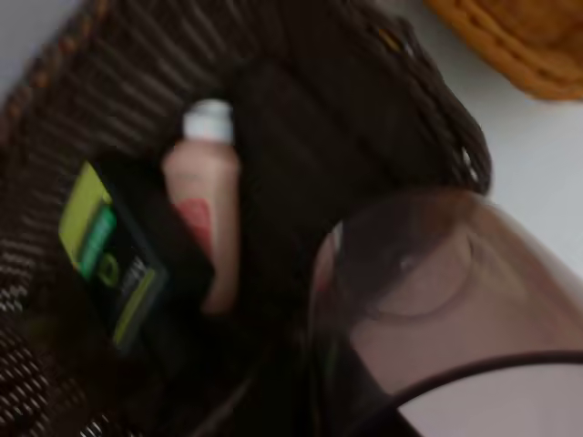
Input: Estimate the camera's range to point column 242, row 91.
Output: 0.331 meters, roughly.
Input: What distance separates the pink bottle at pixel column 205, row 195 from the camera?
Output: Its depth is about 0.300 meters.
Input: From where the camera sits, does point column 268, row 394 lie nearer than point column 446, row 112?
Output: Yes.
